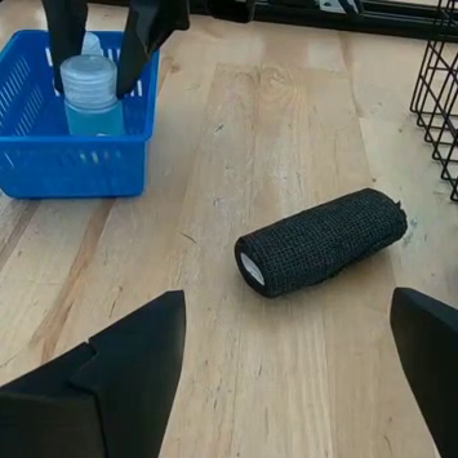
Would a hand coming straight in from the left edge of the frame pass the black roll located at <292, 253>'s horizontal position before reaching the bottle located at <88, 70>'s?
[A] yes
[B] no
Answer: B
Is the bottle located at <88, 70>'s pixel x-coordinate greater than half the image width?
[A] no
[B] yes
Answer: A
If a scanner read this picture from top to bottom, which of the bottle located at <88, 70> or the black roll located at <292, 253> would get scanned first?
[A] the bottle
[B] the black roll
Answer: A
